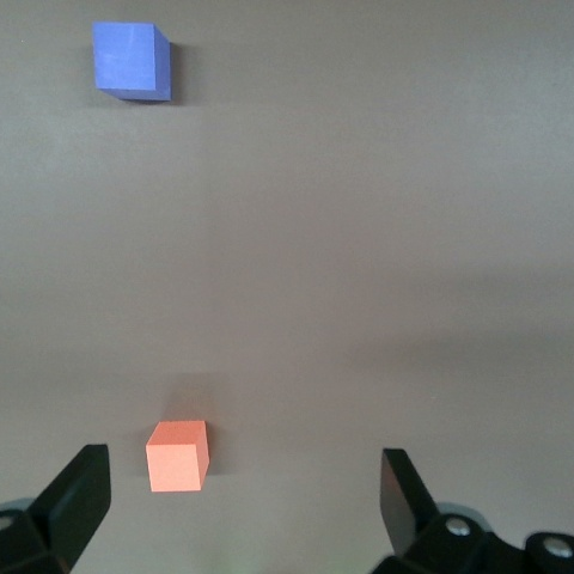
lateral correction for the orange block seen at (x=177, y=445): left
end effector lateral offset to the blue block seen at (x=132, y=50) (m; count right as positive): -0.13
fingertip advance needed to reach the orange block seen at (x=177, y=445) (m): 0.36
Cam view up-or-down from the gripper's centerline for the blue block seen at (x=132, y=50): up
